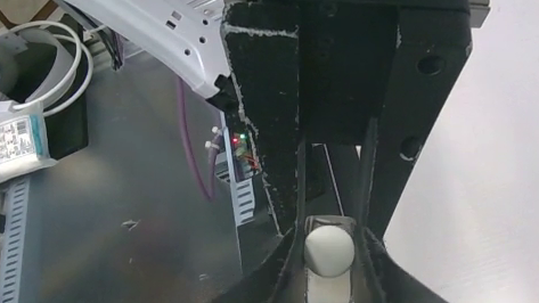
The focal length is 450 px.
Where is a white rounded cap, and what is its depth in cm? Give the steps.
Location: (329, 245)
Edge pixels: (329, 226), (329, 277)
Apparent size = 277 − 226 = 51 px
Physical size ≈ 1.6 cm
Depth = focal length × physical size ÷ apparent size = 450 × 1.6 ÷ 51 = 14.1 cm
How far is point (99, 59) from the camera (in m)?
0.738
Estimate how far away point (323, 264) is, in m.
0.134
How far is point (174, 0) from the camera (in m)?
0.397
